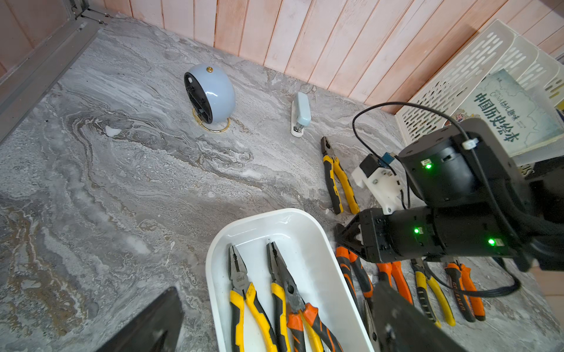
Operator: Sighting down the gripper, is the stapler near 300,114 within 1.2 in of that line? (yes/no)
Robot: no
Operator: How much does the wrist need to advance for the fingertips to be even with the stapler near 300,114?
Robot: 14.1 in
